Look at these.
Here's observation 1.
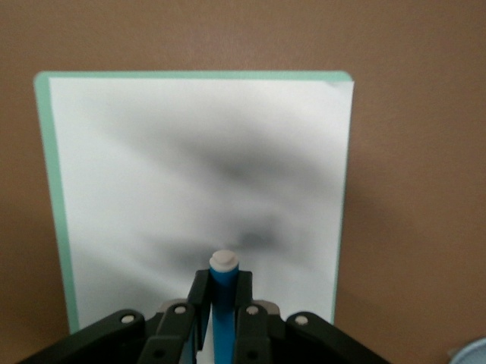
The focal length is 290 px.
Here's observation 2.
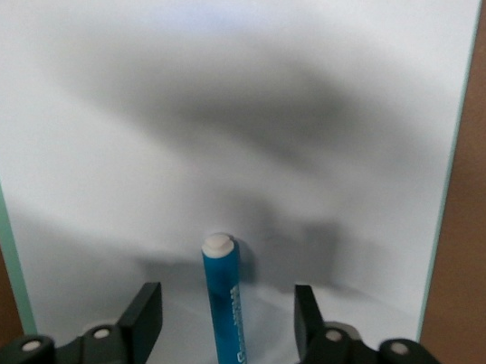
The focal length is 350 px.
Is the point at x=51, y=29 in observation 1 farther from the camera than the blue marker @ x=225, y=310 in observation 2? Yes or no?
yes

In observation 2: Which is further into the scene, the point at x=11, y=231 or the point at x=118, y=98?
the point at x=11, y=231

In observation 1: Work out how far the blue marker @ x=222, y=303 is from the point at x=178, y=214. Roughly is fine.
9 centimeters

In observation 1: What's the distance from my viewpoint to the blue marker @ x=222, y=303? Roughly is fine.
15 centimeters

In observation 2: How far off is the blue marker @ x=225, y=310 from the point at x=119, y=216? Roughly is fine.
7 centimeters

